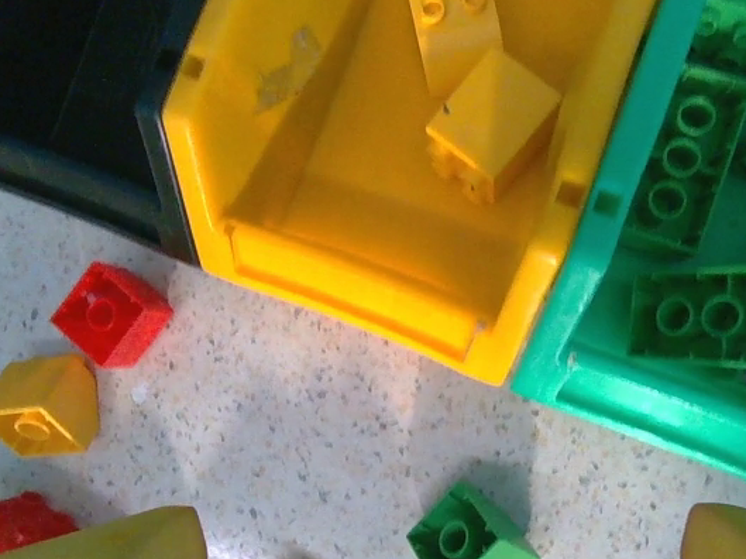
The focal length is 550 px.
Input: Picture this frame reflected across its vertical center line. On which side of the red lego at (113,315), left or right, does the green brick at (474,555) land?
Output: left
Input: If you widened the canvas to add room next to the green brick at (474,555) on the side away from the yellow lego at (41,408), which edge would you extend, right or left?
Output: right
